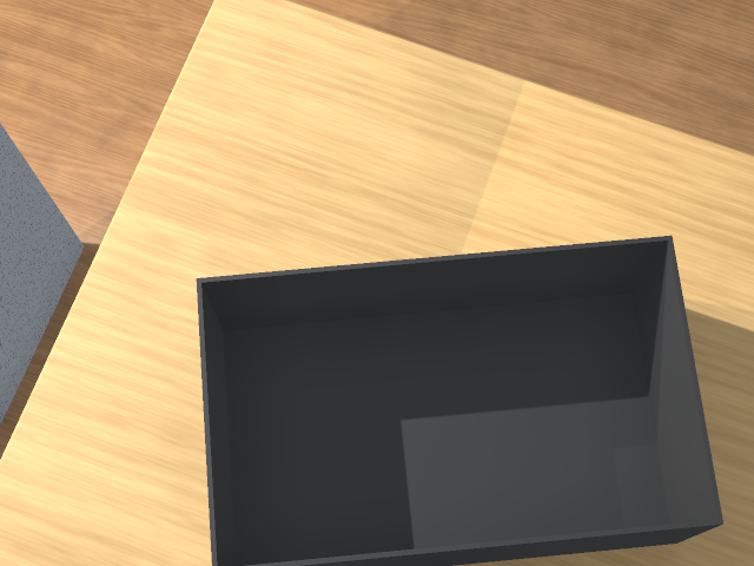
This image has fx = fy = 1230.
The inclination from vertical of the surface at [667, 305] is 0°.
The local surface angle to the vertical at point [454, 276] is 0°.
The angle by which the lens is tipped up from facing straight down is 17°.
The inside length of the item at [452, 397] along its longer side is 8.8 inches.
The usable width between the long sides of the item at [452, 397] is 5.2 inches.
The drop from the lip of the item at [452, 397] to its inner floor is 3.4 inches.
